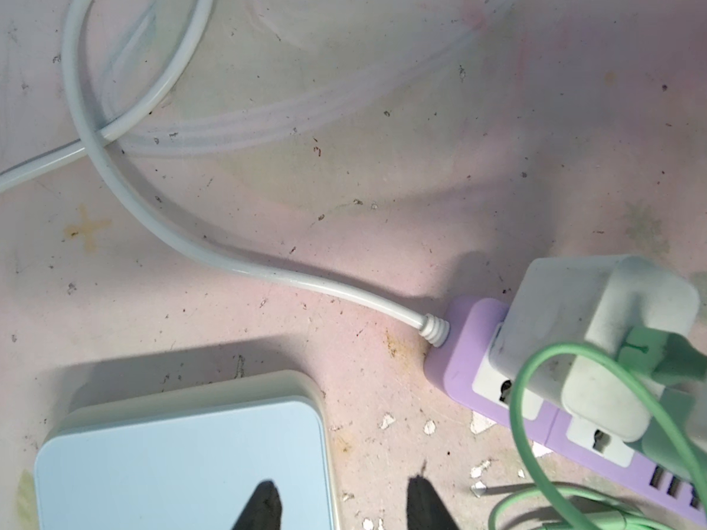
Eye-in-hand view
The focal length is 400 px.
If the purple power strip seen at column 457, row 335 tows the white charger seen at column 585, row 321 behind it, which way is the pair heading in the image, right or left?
Left
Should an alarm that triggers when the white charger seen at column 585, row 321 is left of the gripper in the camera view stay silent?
Yes
